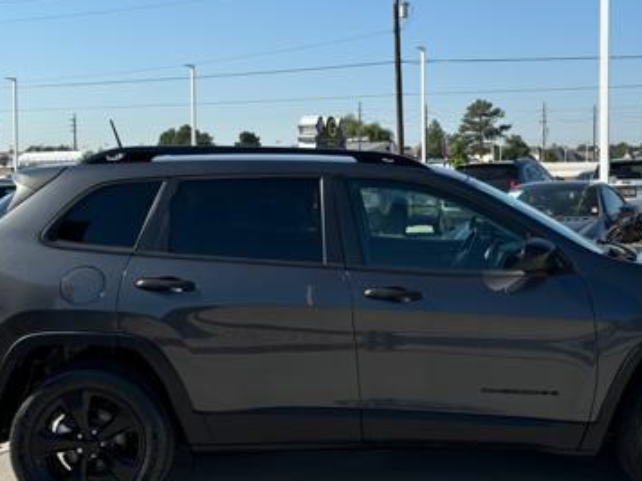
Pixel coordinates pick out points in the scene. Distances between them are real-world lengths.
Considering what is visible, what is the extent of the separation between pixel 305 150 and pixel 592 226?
668 cm

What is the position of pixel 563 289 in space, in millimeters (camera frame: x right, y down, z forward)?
(1122, 227, 4100)

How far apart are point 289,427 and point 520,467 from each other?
1.44 m

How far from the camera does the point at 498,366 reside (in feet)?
13.5

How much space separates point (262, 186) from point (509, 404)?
5.13 ft

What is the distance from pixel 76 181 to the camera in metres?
4.52

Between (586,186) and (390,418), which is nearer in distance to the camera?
(390,418)

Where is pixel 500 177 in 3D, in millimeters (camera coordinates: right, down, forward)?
(3155, -1104, 15558)

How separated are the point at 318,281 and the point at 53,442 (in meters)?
1.48

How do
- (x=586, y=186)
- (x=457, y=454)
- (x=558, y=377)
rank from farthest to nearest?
(x=586, y=186) > (x=457, y=454) > (x=558, y=377)

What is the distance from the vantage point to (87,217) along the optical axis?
445 centimetres

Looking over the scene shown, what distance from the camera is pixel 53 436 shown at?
443cm

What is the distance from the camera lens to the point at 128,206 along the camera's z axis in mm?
4448

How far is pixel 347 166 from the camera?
4.41 m

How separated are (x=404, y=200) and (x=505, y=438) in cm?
123

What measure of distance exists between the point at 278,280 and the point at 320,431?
729 mm

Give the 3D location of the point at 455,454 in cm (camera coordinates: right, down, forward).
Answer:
(77, 122, 514)

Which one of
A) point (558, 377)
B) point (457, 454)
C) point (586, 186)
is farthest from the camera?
point (586, 186)

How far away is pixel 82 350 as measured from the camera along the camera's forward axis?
4.47 metres

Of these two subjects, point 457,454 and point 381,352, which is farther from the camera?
point 457,454

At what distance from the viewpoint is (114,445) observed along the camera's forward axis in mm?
4441

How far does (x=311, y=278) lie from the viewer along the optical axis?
4.21m
